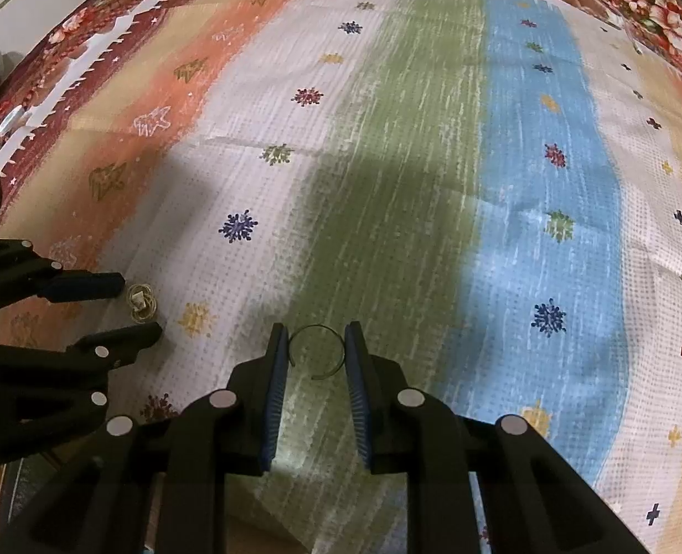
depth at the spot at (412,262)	7.2 inches
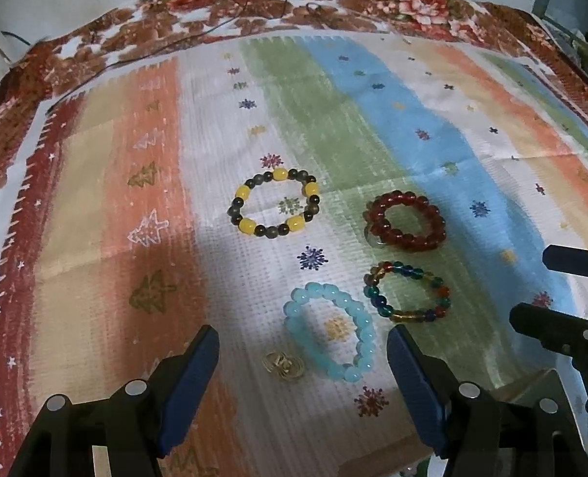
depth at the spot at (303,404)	6.8 inches
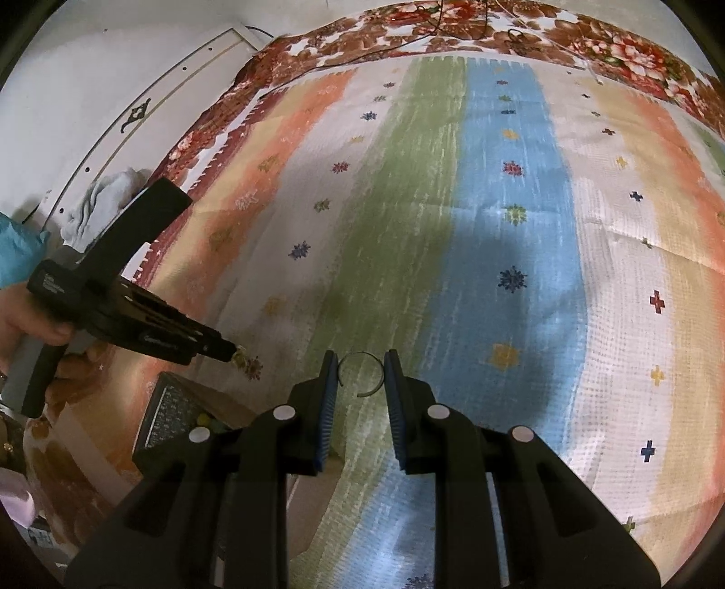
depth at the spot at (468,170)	9.5 inches
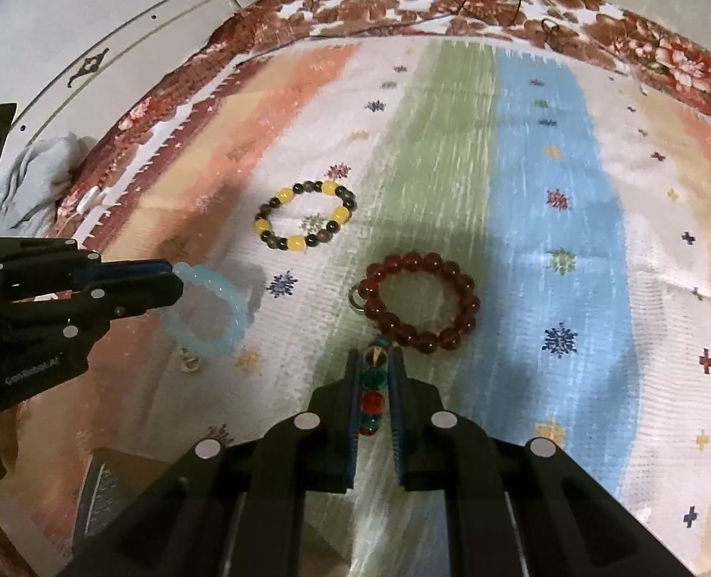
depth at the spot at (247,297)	8.9 inches
